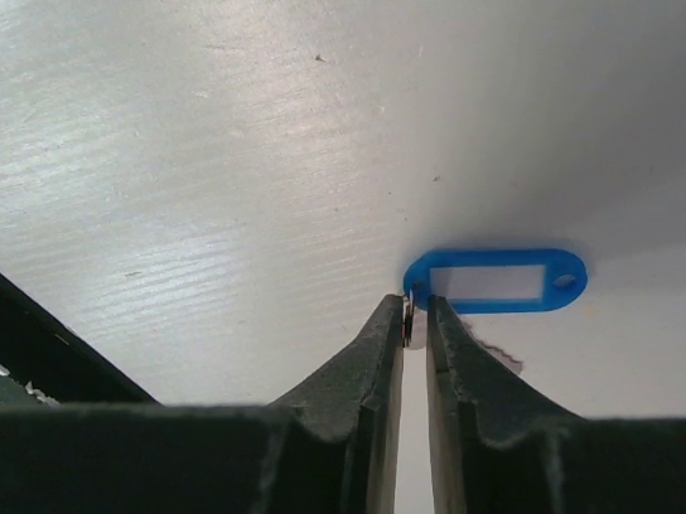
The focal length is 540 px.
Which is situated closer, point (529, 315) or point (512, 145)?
point (512, 145)

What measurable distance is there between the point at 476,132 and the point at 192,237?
8.1 cm

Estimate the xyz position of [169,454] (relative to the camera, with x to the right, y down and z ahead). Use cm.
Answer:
(-1.0, 1.2, 3.4)

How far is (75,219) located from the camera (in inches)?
6.07

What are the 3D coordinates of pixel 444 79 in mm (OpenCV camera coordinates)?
(21, -36, 107)

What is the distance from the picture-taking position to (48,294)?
18.1cm

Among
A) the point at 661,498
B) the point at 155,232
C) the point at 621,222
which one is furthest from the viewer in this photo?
the point at 155,232

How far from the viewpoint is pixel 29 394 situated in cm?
22.5

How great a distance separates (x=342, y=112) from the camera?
0.116m

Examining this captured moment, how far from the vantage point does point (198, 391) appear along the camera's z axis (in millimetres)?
211

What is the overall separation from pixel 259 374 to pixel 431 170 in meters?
0.107

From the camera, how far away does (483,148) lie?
116 millimetres

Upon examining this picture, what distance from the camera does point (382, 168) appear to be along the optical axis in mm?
125

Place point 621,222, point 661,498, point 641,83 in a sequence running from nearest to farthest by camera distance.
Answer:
1. point 661,498
2. point 641,83
3. point 621,222

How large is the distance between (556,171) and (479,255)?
3.1 centimetres

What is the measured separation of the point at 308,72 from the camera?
111mm

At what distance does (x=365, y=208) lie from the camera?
0.441 ft

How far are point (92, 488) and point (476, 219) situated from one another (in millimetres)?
111

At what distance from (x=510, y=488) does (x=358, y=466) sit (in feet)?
0.044

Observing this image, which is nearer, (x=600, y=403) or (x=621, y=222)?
(x=621, y=222)

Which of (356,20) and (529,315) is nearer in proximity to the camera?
(356,20)

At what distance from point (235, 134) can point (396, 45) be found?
0.140 feet

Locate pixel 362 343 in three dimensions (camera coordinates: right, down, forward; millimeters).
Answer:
(4, 17, 105)
